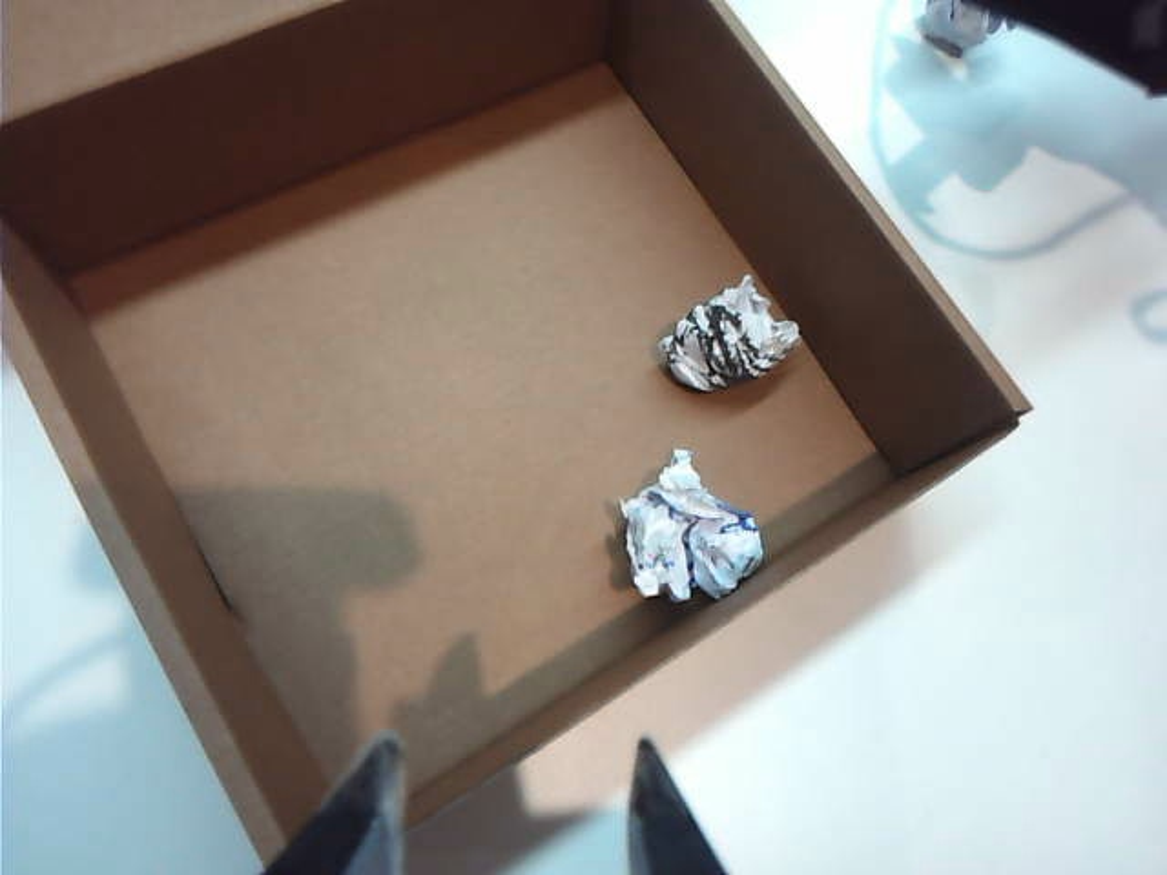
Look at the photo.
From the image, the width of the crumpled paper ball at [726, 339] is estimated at 1.4 inches.
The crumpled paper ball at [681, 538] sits 9.4 inches from the camera.
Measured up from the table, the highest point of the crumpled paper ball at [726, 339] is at 1.1 inches.
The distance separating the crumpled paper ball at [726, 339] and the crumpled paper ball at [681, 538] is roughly 2.4 inches.
